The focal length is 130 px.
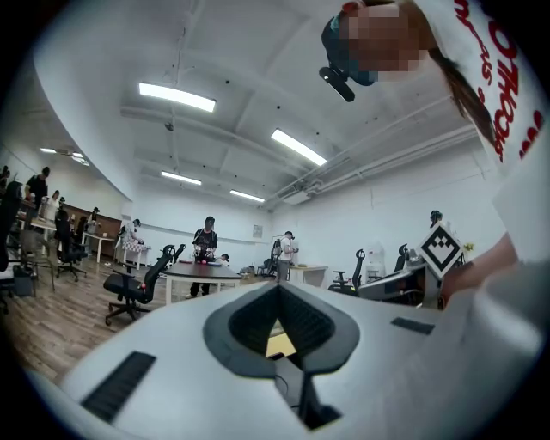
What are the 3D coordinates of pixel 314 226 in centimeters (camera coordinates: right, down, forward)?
(121.9, 22.2, 391.8)

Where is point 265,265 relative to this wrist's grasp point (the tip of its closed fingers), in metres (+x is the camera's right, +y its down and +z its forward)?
(-0.427, 1.813, 4.877)

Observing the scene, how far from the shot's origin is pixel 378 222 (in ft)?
7.97

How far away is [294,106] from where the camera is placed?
2044 mm

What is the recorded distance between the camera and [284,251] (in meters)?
3.07

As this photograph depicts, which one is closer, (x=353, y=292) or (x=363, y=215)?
(x=353, y=292)

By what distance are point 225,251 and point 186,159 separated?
11.639ft

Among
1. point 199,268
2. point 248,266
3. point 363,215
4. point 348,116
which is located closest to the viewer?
point 199,268

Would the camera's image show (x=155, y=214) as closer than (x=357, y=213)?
No

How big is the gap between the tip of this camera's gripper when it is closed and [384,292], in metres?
0.18

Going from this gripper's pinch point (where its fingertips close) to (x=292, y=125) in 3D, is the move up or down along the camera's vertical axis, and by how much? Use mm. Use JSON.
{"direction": "up", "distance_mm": 2125}

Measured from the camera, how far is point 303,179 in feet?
12.16

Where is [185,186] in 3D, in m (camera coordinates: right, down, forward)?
(-3.361, -1.240, 4.180)

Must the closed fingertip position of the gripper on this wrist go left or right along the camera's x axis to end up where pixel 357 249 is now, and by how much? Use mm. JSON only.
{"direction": "right", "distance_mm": 1922}

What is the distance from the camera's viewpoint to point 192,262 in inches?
74.70

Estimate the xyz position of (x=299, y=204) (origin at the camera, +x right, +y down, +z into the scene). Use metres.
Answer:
(0.878, -0.529, 4.703)

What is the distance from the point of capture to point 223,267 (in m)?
1.92

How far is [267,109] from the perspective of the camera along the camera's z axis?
7.007 feet

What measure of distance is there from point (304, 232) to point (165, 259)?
12.324 ft

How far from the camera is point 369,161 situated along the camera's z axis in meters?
2.74

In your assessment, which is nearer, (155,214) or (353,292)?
(353,292)

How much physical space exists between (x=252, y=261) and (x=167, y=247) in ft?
14.02

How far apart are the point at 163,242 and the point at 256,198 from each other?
12.167 ft

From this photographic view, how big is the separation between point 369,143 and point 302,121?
1.70 m

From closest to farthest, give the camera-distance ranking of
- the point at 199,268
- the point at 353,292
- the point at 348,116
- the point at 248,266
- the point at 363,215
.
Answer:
the point at 199,268
the point at 353,292
the point at 348,116
the point at 363,215
the point at 248,266

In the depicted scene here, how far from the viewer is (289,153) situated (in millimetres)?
3264

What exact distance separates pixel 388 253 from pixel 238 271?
5036mm
